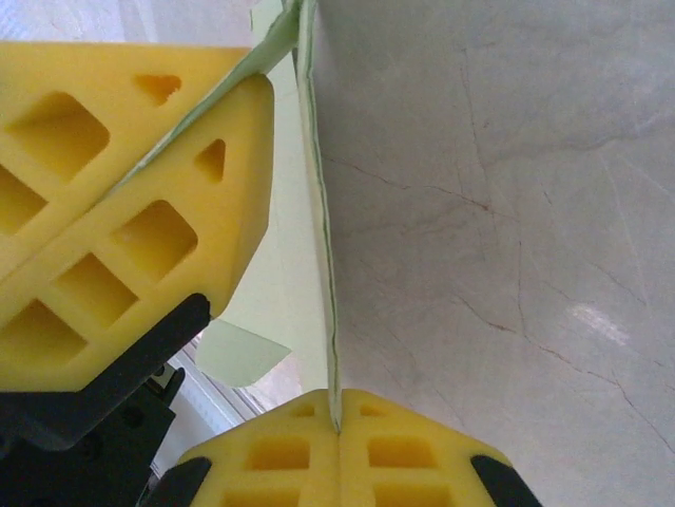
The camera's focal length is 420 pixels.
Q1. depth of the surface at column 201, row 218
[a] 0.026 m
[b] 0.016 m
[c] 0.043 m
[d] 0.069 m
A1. d

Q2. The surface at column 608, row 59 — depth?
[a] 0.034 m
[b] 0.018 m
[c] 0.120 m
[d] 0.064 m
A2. c

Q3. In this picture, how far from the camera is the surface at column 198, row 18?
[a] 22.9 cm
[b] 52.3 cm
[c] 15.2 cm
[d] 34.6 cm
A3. a

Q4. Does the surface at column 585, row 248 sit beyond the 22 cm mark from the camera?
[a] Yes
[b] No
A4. b

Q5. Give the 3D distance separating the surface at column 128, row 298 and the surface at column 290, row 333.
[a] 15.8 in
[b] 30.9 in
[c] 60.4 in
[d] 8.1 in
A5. d

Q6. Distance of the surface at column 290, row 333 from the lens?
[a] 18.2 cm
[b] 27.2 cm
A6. b

